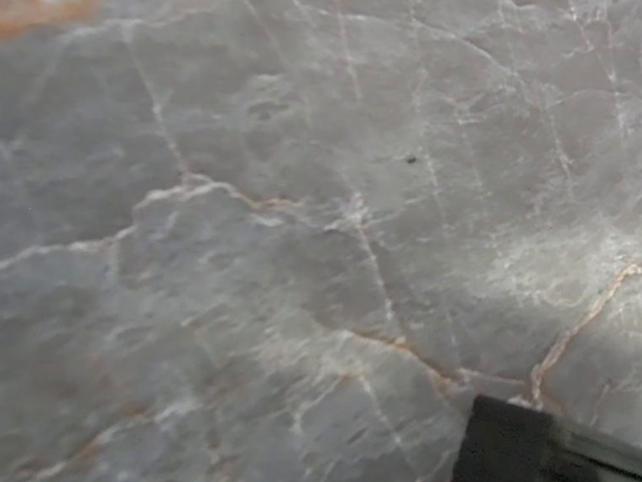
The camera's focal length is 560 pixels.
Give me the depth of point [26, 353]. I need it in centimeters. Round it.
10 centimeters
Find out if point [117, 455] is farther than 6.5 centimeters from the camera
Yes
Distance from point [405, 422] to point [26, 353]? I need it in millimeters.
57 millimeters
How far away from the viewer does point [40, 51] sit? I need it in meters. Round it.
0.10 meters
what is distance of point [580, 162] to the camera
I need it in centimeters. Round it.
12 centimeters
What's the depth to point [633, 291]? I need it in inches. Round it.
5 inches
